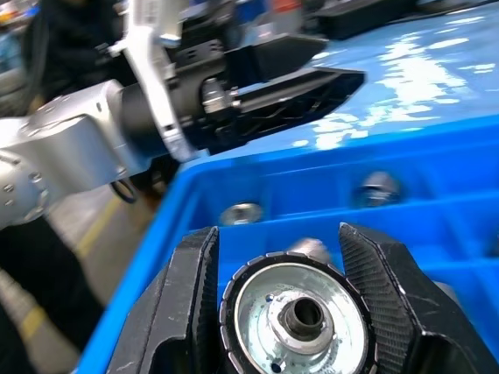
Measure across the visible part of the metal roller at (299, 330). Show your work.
True size ≈ 3.3 cm
Opposite edges: (220, 332), (371, 330)
Size in pixels = sqrt((371 - 220)^2 + (332 - 330)^2) = 151 px
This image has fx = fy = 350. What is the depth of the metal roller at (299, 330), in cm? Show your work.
Depth = focal length * true size / size in pixels = 350 * 3.3 / 151 = 7.6 cm
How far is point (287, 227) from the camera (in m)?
0.209
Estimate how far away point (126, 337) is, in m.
0.061
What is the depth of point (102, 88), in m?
0.195
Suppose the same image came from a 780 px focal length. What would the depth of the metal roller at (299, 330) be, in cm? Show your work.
Depth = focal length * true size / size in pixels = 780 * 3.3 / 151 = 17.0 cm
